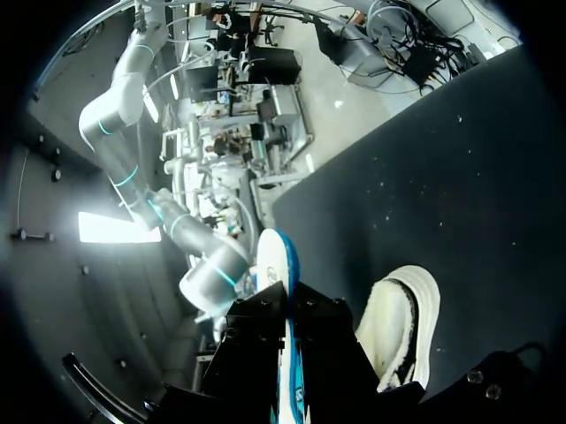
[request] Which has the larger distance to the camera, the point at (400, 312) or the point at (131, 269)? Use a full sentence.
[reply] Of the point at (400, 312) and the point at (131, 269), the more distant from the viewpoint is the point at (131, 269).
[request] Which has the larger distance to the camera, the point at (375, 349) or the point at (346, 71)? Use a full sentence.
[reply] Of the point at (375, 349) and the point at (346, 71), the more distant from the viewpoint is the point at (346, 71).
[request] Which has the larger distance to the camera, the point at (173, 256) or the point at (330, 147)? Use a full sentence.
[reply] Of the point at (173, 256) and the point at (330, 147), the more distant from the viewpoint is the point at (173, 256).
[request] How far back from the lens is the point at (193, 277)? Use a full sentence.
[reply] From the lens, the point at (193, 277) is about 34.1 cm away.
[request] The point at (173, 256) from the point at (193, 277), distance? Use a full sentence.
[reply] Measured in 3D, the distance from the point at (173, 256) to the point at (193, 277) is 509.4 cm.
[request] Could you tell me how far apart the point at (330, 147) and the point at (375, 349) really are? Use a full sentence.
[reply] Between the point at (330, 147) and the point at (375, 349), the distance is 153.7 cm.
